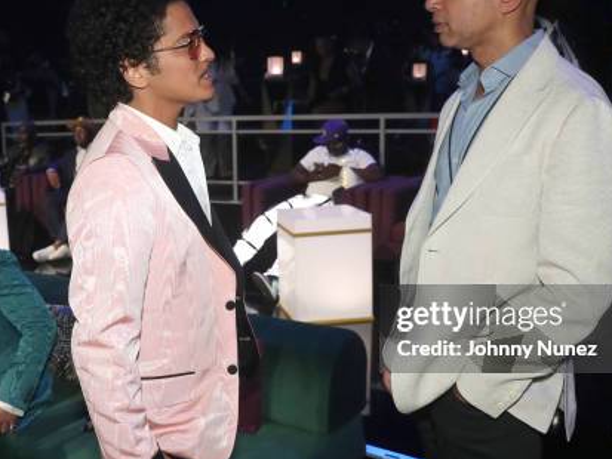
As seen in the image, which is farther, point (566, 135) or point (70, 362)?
point (70, 362)

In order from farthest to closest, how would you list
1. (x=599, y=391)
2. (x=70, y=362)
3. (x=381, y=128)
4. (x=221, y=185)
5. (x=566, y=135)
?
(x=221, y=185) > (x=381, y=128) > (x=599, y=391) > (x=70, y=362) > (x=566, y=135)

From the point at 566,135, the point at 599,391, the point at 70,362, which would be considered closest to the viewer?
the point at 566,135

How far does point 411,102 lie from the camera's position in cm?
1001

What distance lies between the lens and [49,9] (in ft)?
48.1

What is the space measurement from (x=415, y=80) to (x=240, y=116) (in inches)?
110

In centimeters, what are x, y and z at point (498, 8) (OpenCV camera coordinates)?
(51, -58, 171)

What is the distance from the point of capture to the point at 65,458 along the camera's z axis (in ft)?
8.49

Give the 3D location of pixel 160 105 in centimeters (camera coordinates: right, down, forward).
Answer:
(-37, -31, 163)

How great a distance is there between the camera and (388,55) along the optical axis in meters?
10.2

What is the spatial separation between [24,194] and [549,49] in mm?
7776

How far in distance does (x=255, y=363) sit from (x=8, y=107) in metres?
12.4

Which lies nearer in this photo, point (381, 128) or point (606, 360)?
point (606, 360)

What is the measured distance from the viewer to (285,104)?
1062 centimetres

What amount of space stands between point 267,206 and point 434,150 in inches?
197

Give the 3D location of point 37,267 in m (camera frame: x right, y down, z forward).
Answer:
(-3.00, 0.42, 7.24)

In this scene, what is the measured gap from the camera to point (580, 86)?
1568 millimetres

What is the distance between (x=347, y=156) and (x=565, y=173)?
5.26 m

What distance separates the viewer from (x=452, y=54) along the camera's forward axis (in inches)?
399

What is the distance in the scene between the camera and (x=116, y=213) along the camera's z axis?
1372 millimetres

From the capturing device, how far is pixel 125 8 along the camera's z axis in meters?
1.55

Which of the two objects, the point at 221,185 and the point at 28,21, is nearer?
the point at 221,185

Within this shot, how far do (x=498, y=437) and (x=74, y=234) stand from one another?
1.16 metres
